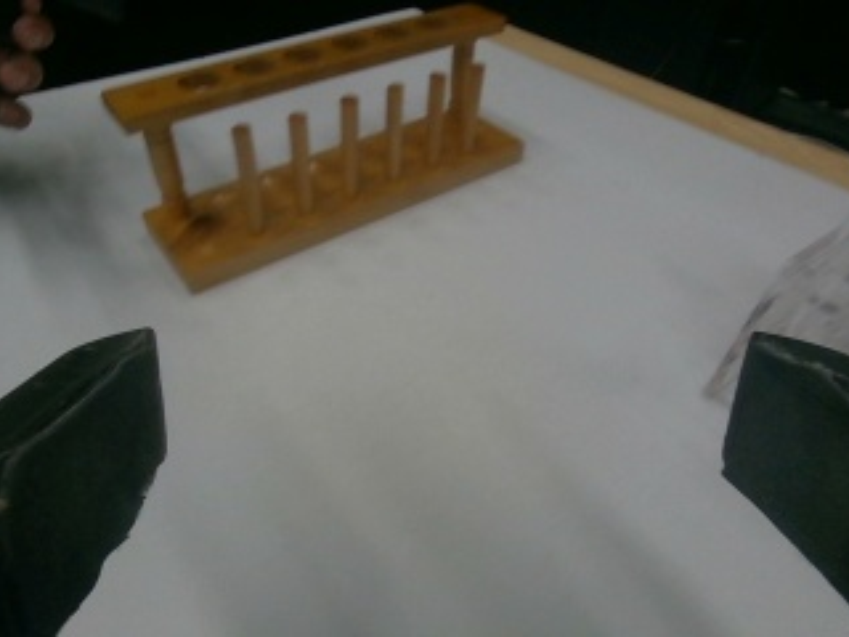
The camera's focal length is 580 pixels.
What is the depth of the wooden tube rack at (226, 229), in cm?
34.4
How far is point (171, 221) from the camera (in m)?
0.318
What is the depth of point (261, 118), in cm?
44.2
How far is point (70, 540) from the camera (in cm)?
6.5
